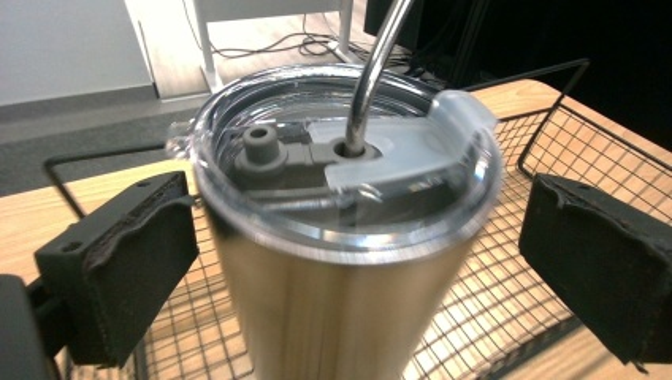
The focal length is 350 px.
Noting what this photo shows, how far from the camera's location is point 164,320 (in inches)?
8.66

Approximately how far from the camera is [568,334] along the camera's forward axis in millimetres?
230

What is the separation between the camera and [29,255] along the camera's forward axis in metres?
0.25

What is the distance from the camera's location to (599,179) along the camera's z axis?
345mm
